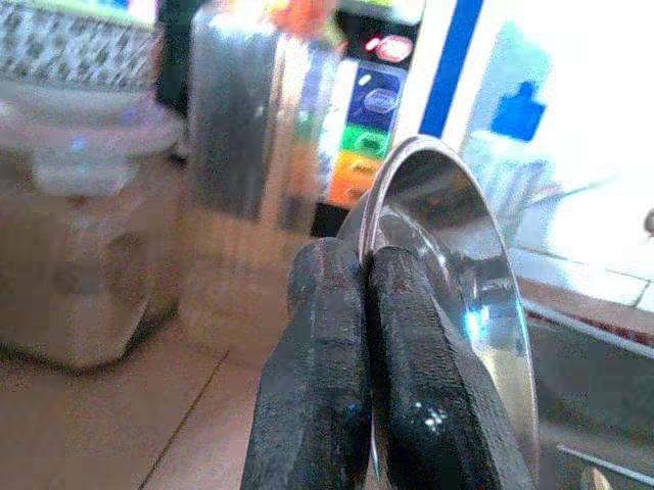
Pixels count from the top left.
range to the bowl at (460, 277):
21.7 centimetres
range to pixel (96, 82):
17.8 centimetres
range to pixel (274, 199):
25.7 centimetres
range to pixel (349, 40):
26.0 centimetres
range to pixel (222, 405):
23.7 centimetres
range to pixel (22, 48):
16.2 centimetres
